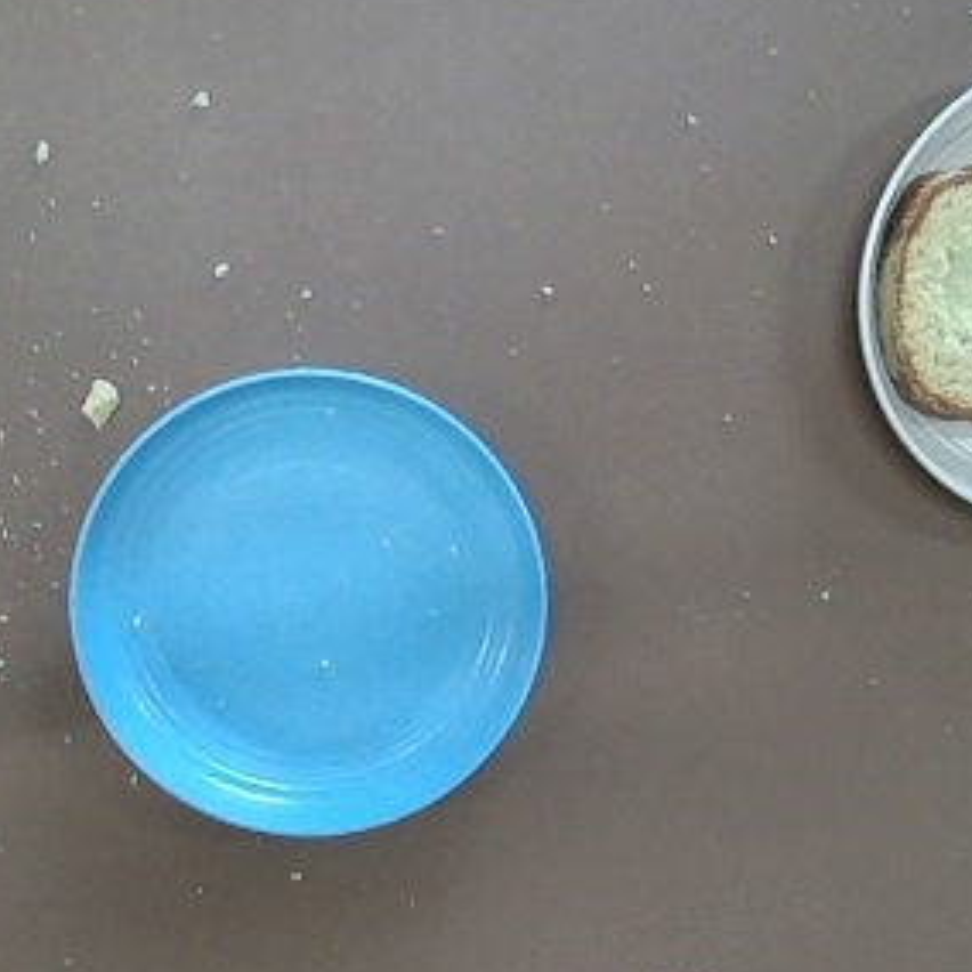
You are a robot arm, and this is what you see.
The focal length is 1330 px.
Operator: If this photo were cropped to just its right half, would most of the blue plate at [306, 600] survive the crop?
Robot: no
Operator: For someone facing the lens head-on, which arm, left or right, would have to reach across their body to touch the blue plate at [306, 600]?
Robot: left
